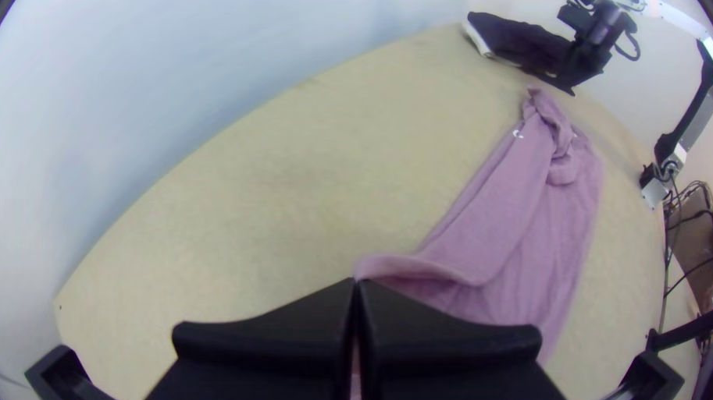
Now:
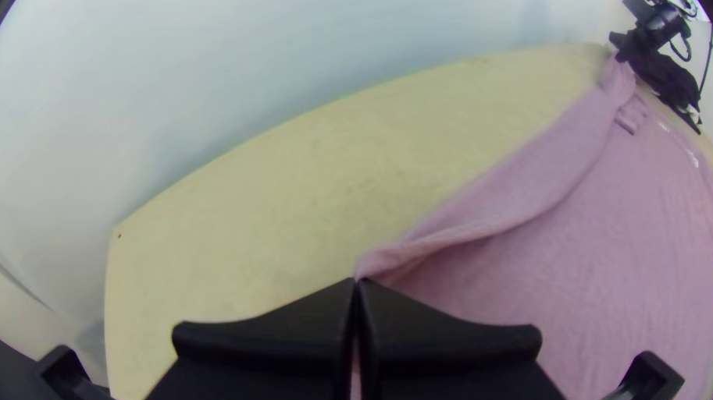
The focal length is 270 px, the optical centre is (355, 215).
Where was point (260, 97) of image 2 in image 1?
[129, 170]
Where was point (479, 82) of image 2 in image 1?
[300, 112]
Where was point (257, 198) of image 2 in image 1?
[142, 260]
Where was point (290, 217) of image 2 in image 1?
[165, 271]
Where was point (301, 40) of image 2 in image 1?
[149, 115]
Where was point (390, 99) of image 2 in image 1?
[223, 151]
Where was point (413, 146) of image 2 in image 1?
[236, 197]
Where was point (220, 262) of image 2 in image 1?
[132, 312]
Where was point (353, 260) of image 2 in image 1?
[205, 295]
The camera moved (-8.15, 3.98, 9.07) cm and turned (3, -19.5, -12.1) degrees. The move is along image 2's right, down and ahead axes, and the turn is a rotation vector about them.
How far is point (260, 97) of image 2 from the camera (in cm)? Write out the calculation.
In image 1: (129, 170)
Lens distortion: too large to triangulate
Depth ≈ 29.8 cm
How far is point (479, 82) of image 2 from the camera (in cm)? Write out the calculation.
In image 1: (300, 112)
Lens distortion: too large to triangulate
Depth ≈ 29.3 cm
